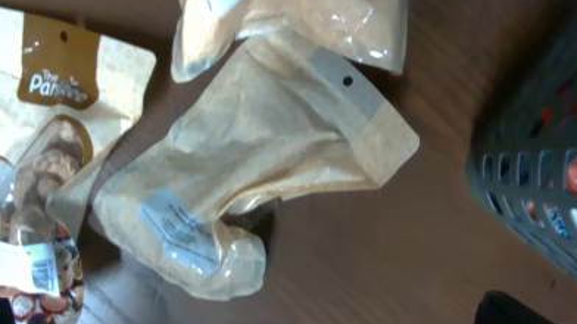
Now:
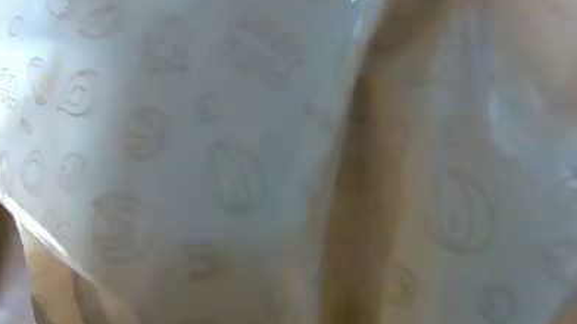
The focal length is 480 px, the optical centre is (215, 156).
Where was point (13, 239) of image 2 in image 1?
[138, 128]
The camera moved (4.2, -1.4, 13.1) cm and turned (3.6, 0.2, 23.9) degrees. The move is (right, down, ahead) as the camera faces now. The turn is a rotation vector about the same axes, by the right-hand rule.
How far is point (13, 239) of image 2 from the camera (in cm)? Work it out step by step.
In image 1: (138, 128)
Lens distortion: small
Without the rotation = (138, 128) rotated by (-3.6, -0.2, -23.9) degrees = (138, 191)
Disparity in x = 138 - 13 = 125 px
Pixels from centre = 138 - 215 = -77 px
Depth = (focal length × move right - pixels from centre × move ahead) / disparity = (480 × 4.2 - (-77) × 13.1) / 125 = (2016 - (-1008.7)) / 125 = 3024.7 / 125 = 24.2 cm
